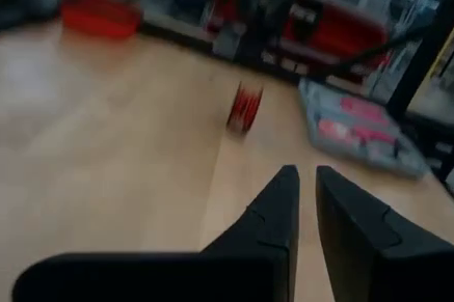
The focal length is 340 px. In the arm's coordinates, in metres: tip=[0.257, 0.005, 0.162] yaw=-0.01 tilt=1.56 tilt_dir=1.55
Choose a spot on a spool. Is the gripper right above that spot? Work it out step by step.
Spool: pixel (248, 98)
Where the gripper would land: below the image
Gap right in the image ~ -0.018 m
Gap up in the image ~ 0.355 m
Image right, in the arm's axes = (cos(yaw), sin(yaw)) = (cos(-0.01), sin(-0.01)) = (1.000, -0.010)
Image up, in the arm's axes = (-sin(yaw), cos(yaw)) = (0.010, 1.000)
Move = gap right * image right + gap up * image up = -0.018 * (1.000, -0.010) + 0.355 * (0.010, 1.000) = (-0.014, 0.355) m
Target = tip + move = (0.257, 0.005) + (-0.014, 0.355) = (0.243, 0.360) m
Length of the move = sqrt((-0.014)**2 + 0.355**2) = 0.355 m
Lined up (within 0.02 m)? 0.355 >= 0.02, so no
